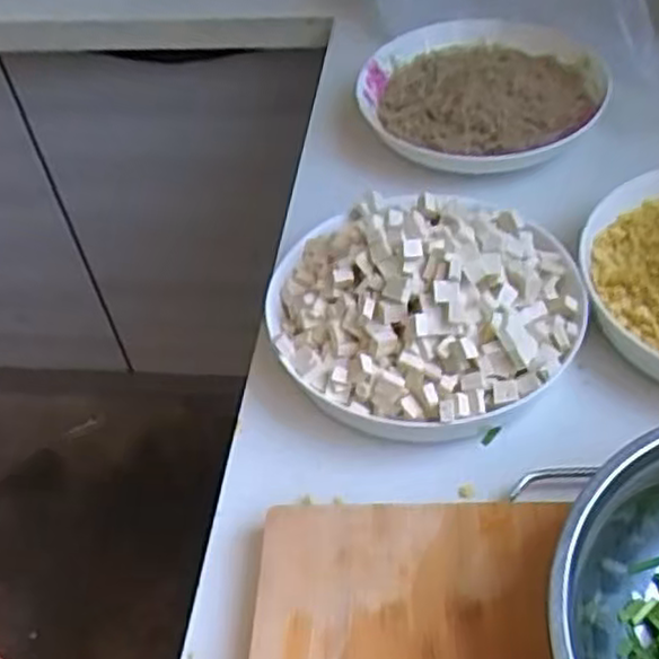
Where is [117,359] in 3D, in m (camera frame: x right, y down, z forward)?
(-0.339, 0.048, 1.331)

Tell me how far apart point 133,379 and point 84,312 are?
0.179 meters

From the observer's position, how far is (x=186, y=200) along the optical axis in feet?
3.589

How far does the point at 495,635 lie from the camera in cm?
39.3

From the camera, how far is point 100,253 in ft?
3.826

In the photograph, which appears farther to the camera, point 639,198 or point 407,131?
point 407,131

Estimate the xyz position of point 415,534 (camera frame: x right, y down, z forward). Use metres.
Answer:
(0.046, 0.108, 0.433)

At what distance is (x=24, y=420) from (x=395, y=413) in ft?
3.655

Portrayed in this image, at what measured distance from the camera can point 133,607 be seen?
4.120 feet

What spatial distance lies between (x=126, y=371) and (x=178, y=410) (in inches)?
4.19

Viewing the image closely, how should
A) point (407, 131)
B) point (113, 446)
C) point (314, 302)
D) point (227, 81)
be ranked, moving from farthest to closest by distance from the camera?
point (113, 446) → point (227, 81) → point (407, 131) → point (314, 302)

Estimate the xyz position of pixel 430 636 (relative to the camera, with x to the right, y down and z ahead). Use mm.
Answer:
(49, 149, 395)

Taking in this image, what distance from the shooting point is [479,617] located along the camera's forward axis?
40.3 cm

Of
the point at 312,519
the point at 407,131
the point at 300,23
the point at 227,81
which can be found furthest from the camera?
the point at 227,81

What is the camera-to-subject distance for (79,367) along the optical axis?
1.374 meters

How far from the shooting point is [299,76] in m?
0.892

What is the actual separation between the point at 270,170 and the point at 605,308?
23.90 inches

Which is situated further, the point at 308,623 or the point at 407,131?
the point at 407,131

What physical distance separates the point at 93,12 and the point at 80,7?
0.044 ft

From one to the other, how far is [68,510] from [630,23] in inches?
43.91

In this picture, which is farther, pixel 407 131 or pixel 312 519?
pixel 407 131

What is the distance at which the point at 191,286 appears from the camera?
3.919 feet

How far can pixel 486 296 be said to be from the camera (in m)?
0.478
